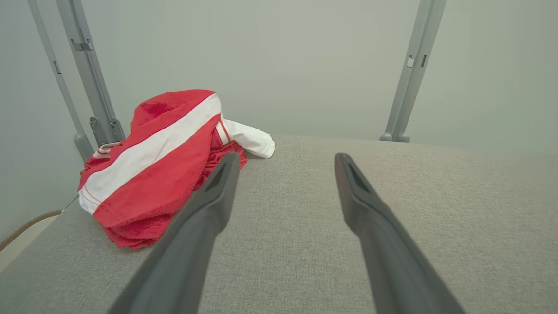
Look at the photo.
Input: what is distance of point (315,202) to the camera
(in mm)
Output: 313 mm or so.
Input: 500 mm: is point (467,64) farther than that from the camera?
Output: Yes
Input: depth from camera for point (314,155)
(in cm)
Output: Around 41.5 cm.
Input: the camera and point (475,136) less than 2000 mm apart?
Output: Yes
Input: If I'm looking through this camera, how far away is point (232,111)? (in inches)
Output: Close to 30.1 in.
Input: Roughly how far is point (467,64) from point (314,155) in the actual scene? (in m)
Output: Looks like 0.590 m.
